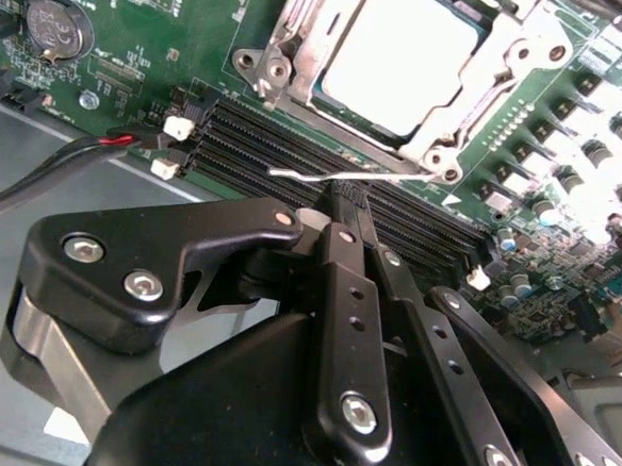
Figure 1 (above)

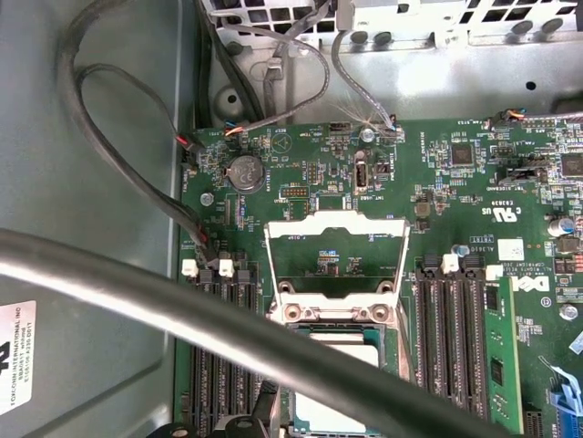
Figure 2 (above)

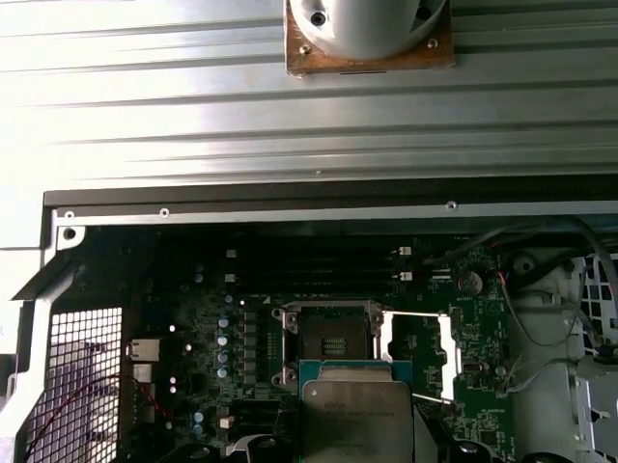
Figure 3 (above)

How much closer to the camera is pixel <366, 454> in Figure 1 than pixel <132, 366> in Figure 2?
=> 10.5 centimetres
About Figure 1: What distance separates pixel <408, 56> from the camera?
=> approx. 14.3 centimetres
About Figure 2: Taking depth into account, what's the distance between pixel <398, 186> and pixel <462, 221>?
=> approx. 3.9 centimetres
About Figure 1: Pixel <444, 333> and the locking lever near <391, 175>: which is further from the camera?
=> the locking lever near <391, 175>
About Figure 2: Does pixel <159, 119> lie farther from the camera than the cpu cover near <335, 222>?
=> yep
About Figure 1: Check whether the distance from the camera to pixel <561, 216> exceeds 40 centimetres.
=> nope
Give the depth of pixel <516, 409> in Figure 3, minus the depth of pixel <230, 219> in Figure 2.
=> 10.6 centimetres
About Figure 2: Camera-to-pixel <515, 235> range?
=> approx. 19.4 centimetres
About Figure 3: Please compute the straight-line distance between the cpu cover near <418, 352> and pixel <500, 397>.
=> approx. 7.3 centimetres
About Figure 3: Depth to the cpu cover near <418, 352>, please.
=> approx. 31.3 centimetres
